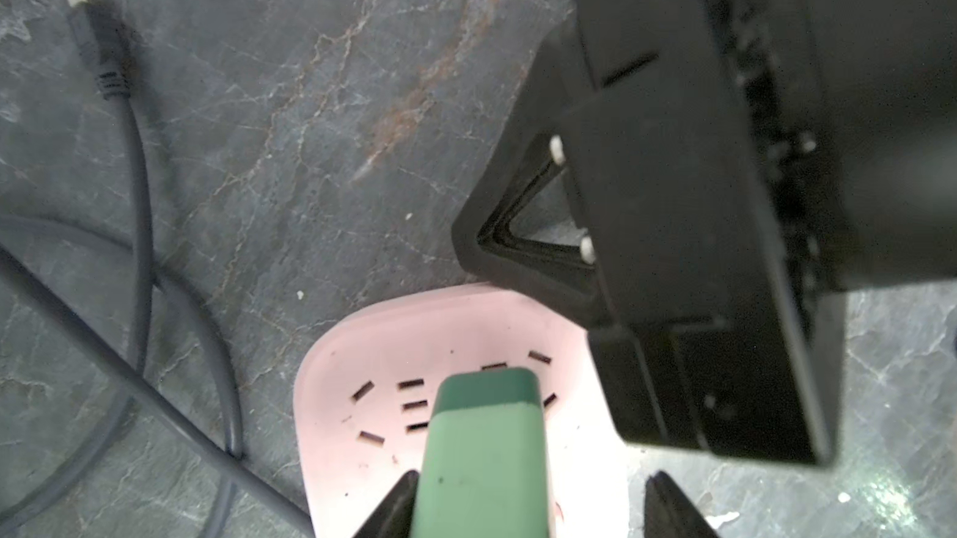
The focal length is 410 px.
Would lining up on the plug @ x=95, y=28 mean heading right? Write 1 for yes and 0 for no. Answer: 0
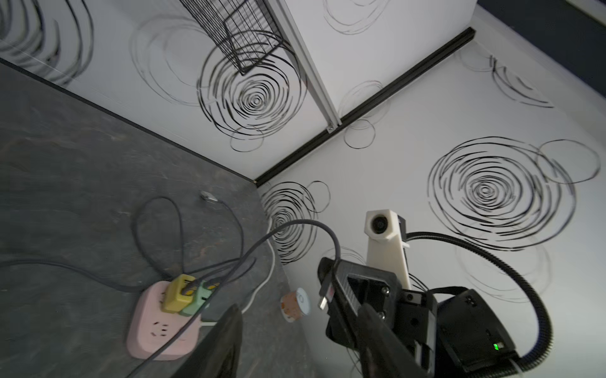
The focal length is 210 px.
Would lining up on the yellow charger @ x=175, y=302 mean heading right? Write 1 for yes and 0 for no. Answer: 0
